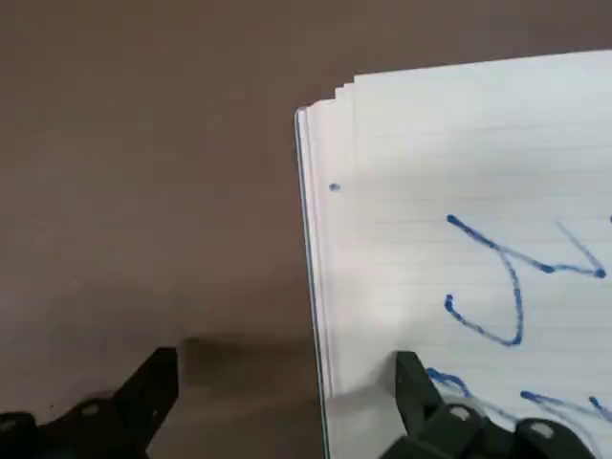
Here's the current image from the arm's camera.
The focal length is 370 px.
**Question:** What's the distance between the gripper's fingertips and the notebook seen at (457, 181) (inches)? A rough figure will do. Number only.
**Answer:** 4

